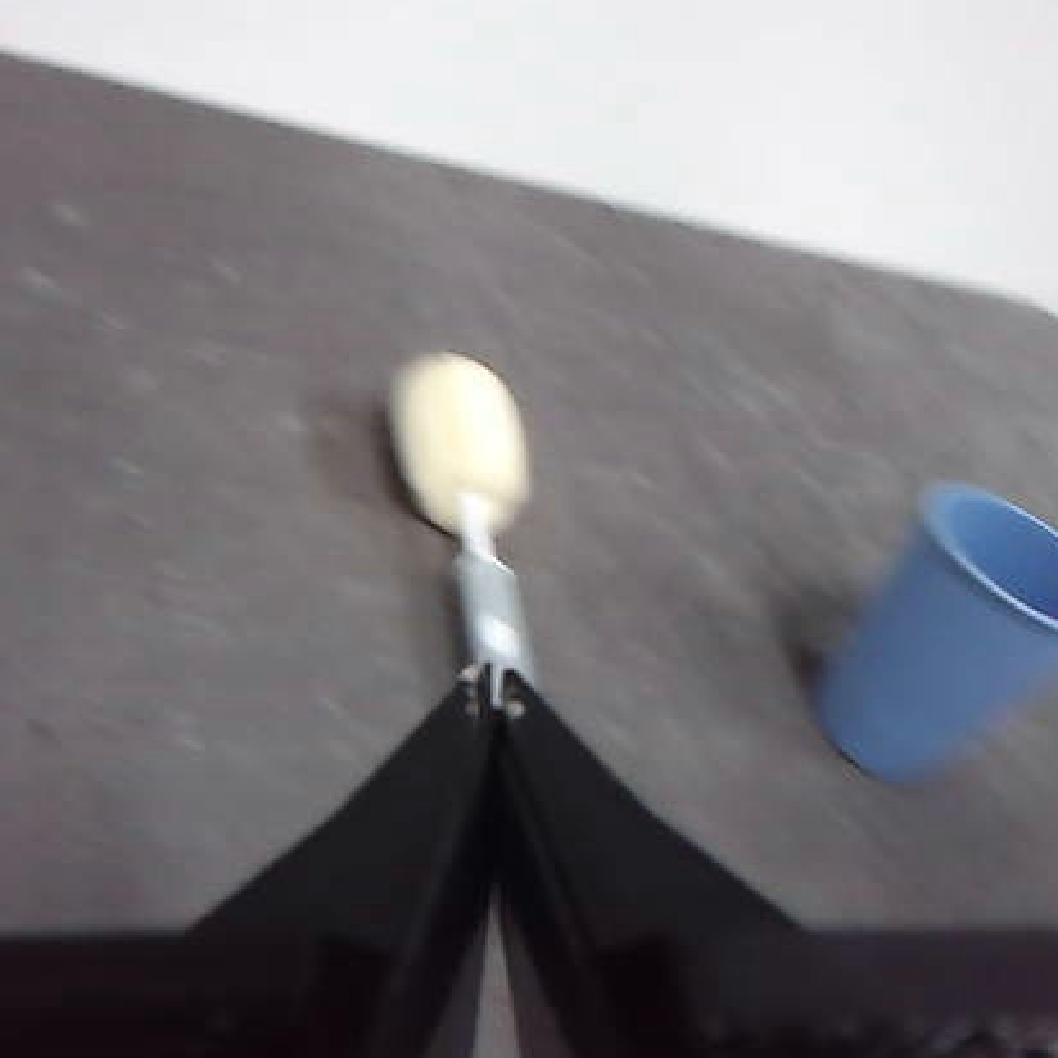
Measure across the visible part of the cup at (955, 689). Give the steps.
True size: about 12.3 cm
Edge pixels: (904, 780), (1047, 527)
Size in the image = sqrt((1047 - 904)^2 + (780 - 527)^2) = 291 px
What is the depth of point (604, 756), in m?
0.438
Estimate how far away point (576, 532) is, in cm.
55.3
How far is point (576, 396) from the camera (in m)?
0.663
